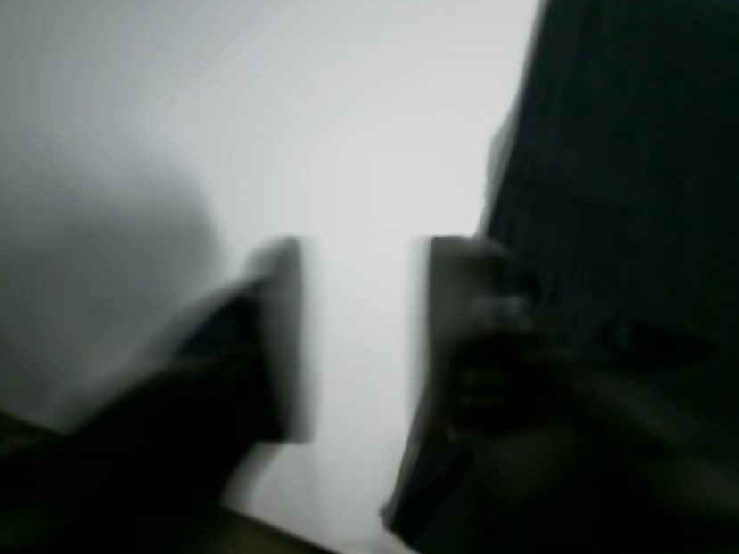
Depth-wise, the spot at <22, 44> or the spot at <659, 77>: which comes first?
In the depth comparison of the spot at <22, 44> and the spot at <659, 77>, the closer one is the spot at <659, 77>.

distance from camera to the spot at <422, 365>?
The camera is separated from the spot at <422, 365> by 0.226 m.

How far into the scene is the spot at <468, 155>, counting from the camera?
The depth of the spot at <468, 155> is 0.251 m.

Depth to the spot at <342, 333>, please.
The estimated depth of the spot at <342, 333> from the camera is 0.238 m.

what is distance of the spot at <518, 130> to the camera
The spot at <518, 130> appears at a camera distance of 0.250 m.

